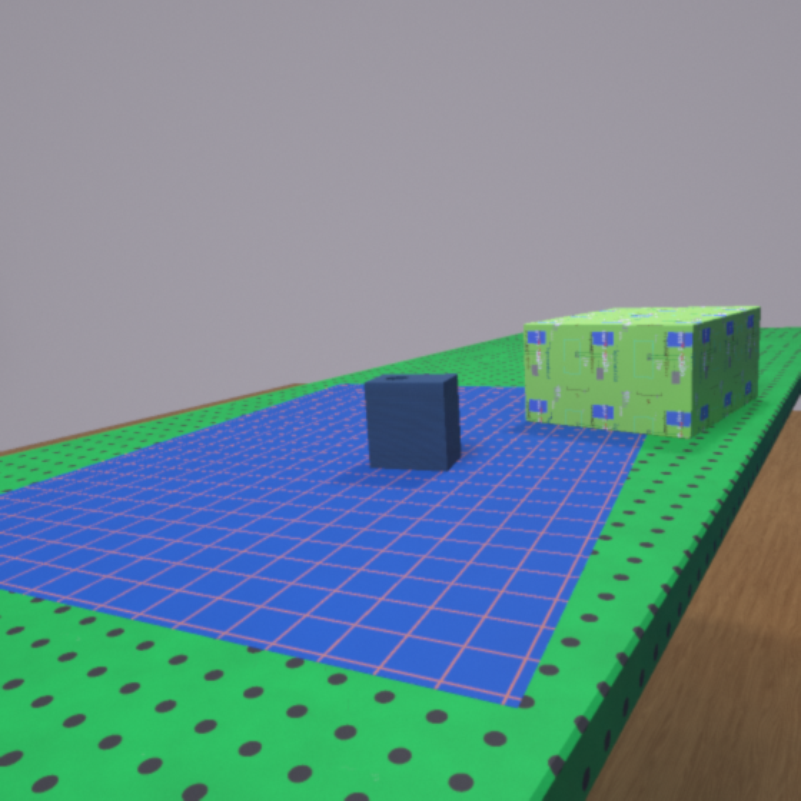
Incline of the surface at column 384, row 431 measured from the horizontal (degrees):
90°
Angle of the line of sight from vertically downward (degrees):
80°
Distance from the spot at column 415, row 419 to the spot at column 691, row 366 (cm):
22 centimeters
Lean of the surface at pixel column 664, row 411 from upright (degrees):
0°
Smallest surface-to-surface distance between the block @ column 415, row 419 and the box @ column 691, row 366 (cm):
13 centimeters
